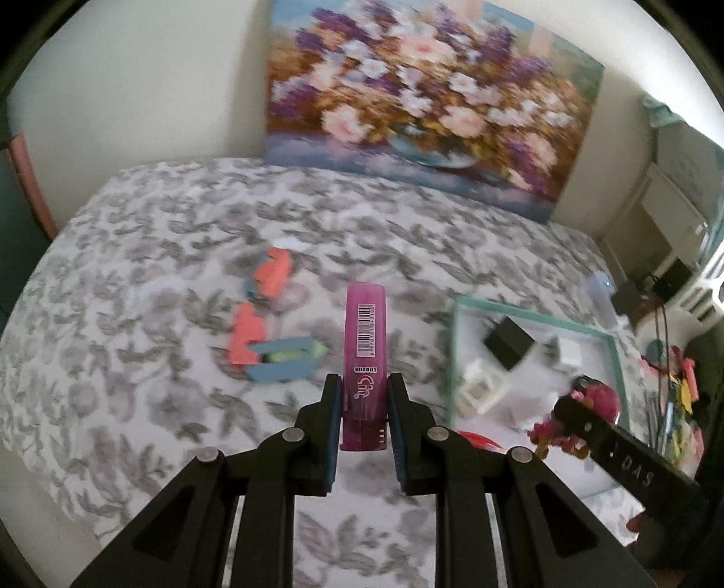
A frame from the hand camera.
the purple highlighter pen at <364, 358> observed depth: 12.2 cm.
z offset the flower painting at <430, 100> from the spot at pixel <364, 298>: 21.4 cm.
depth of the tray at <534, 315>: 30.2 cm.
